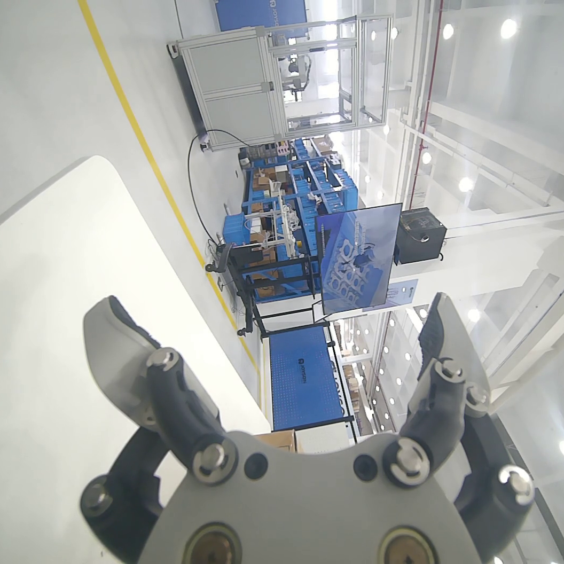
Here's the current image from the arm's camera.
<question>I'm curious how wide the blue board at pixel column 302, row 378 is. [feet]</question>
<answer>I'd put it at 2.9 ft.</answer>
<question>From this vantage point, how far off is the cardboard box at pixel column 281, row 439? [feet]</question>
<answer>1.3 ft.</answer>
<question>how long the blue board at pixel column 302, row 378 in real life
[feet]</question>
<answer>It comes to about 4.8 ft.</answer>
